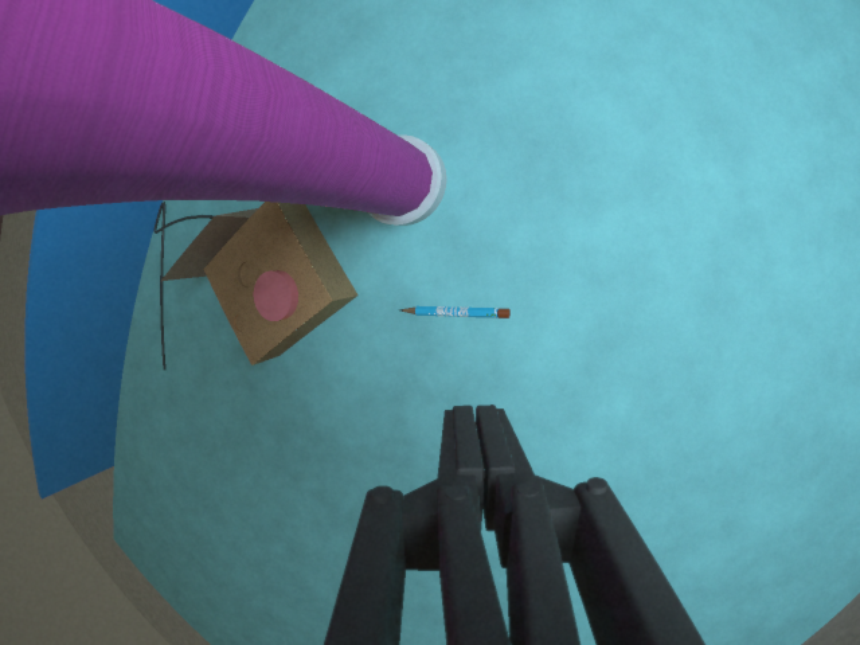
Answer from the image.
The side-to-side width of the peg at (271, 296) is 0.05 metres.
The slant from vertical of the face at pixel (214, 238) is 0 deg.
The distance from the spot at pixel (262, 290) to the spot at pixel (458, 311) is 0.20 metres.
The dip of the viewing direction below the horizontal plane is 68 deg.
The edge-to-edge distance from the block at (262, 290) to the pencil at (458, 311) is 0.05 metres.
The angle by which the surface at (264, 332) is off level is 0 deg.
